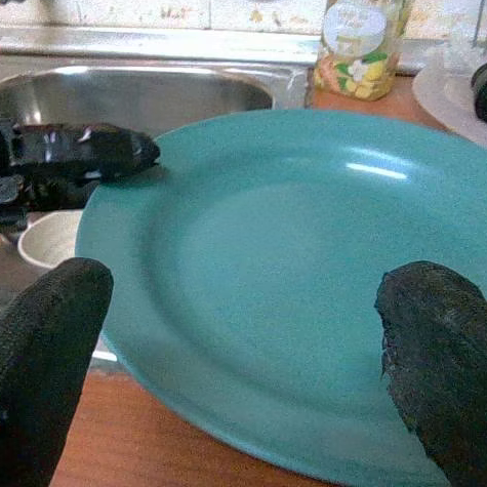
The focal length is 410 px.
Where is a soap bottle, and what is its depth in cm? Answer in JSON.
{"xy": [363, 26], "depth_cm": 38.3}
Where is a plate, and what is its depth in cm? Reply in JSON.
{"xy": [249, 250], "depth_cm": 20.8}
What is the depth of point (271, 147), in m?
0.268
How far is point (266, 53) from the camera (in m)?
0.506
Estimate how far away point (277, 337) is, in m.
0.162
